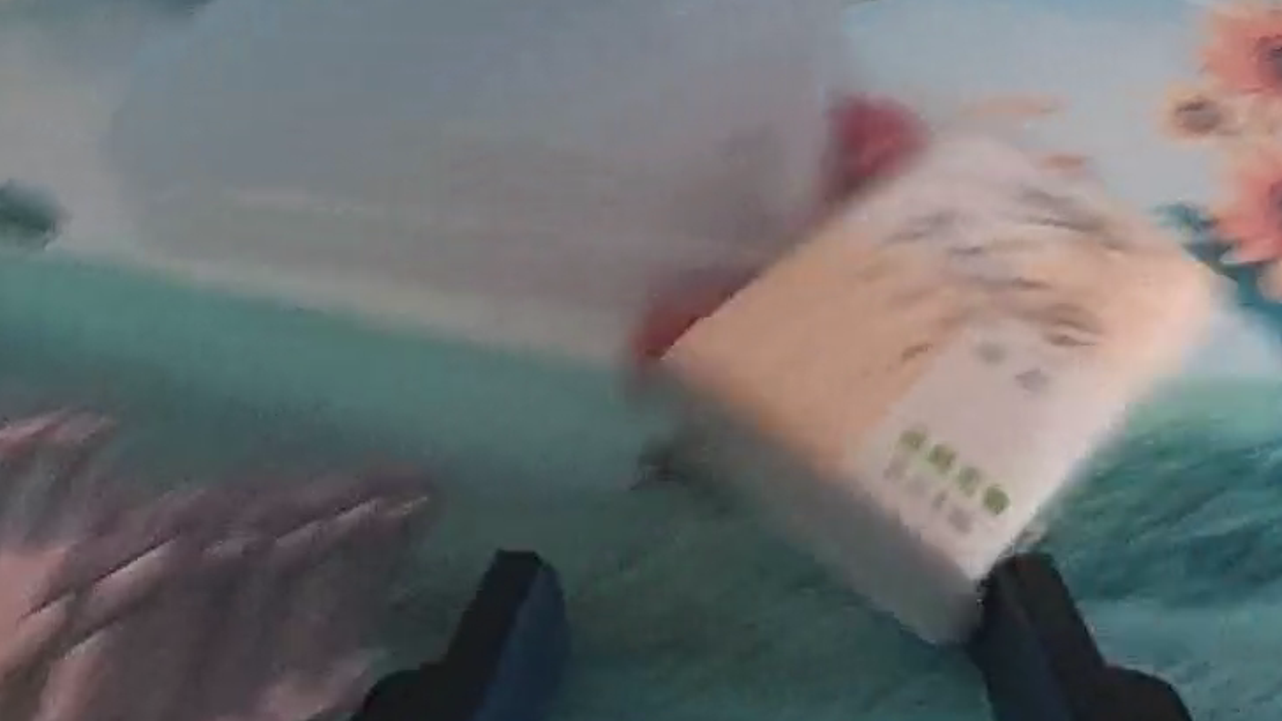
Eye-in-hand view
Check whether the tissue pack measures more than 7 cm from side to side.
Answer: No
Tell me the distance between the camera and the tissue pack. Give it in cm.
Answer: Approx. 11.8 cm
